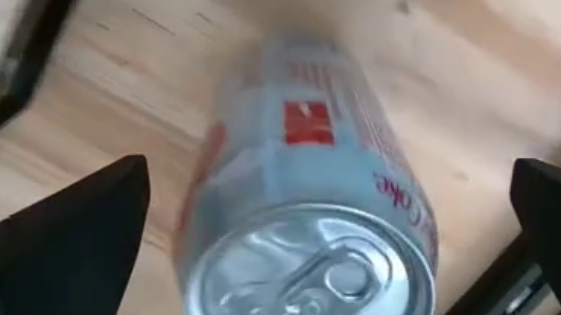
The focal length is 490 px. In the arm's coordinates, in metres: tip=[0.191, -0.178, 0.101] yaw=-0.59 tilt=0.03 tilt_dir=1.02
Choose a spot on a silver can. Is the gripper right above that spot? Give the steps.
Silver can: pixel (310, 229)
Where the gripper would land: (344, 175)
Gap right in the image ≈ -0.008 m
Gap up in the image ≈ -0.006 m
Image right, in the arm's axes = (cos(yaw), sin(yaw)) = (cos(-0.59), sin(-0.59)) = (0.831, -0.556)
Image up, in the arm's axes = (-sin(yaw), cos(yaw)) = (0.556, 0.831)
Move = gap right × image right + gap up × image up = -0.008 × (0.831, -0.556) + (-0.006) × (0.556, 0.831) = (-0.010, -0.001) m
Goal = tip + move = (0.191, -0.178) + (-0.010, -0.001) = (0.181, -0.179) m
Distance to move = √((-0.010)² + (-0.001)²) = 0.010 m
Lined up (within 0.02 m)? 0.010 < 0.02, so yes
